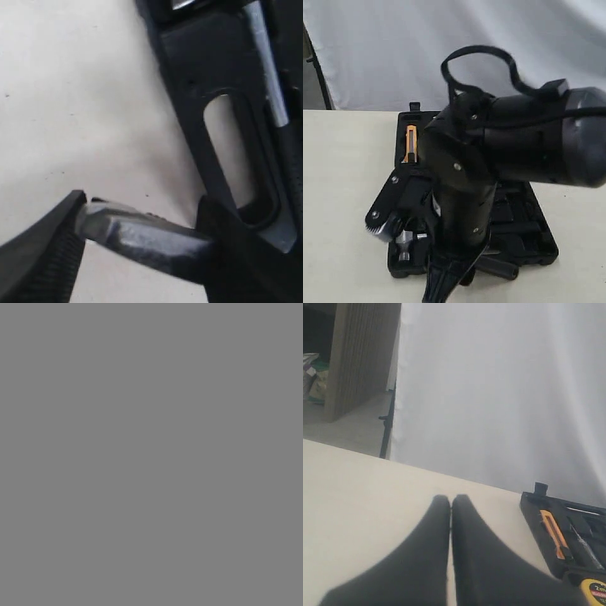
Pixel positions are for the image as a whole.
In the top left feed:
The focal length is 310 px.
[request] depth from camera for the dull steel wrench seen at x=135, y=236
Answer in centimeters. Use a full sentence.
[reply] In camera coordinates, the dull steel wrench seen at x=135, y=236 has a depth of 8.8 cm.
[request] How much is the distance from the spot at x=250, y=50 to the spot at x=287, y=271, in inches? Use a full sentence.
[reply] The spot at x=250, y=50 and the spot at x=287, y=271 sit about 5.8 in from each other.
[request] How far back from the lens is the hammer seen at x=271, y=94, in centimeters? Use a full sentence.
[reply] In camera coordinates, the hammer seen at x=271, y=94 has a depth of 19.8 cm.
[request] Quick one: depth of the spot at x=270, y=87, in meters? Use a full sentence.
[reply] From the lens, the spot at x=270, y=87 is about 0.197 m away.
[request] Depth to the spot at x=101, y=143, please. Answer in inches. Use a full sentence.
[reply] Measured from the camera, the spot at x=101, y=143 is 8.4 in away.
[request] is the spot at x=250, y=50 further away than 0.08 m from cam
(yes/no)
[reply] Yes
